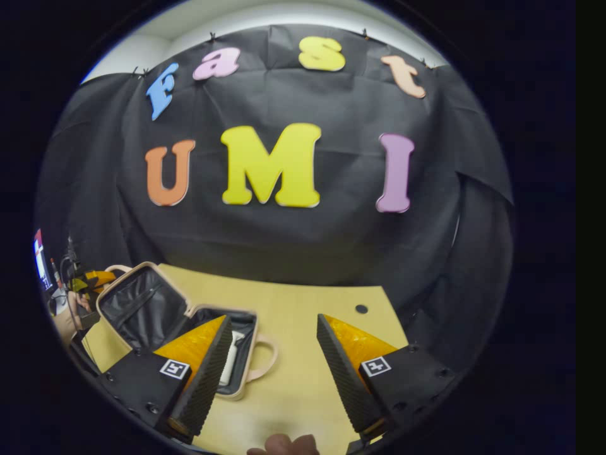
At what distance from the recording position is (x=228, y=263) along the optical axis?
35.32 inches

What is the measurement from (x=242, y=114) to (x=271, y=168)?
0.967 feet

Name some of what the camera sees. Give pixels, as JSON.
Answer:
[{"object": "white bottle", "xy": [230, 361]}]

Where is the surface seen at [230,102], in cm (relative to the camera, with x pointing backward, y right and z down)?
(-69.0, -26.8, -60.8)

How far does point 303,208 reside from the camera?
2.651ft

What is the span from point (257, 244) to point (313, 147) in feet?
1.649

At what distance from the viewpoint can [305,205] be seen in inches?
31.73

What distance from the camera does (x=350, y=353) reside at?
0.090m

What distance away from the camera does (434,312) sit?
3.006ft

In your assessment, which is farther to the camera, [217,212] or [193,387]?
[217,212]

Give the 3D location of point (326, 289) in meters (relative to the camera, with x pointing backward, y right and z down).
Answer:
(-0.858, 0.106, 0.295)

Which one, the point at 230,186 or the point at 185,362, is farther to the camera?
the point at 230,186

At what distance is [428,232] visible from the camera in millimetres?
812

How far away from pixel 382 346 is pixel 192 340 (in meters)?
0.113

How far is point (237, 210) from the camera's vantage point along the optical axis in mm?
825

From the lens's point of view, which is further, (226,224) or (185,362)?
(226,224)

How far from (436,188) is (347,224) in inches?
17.79

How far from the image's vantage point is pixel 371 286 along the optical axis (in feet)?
2.928
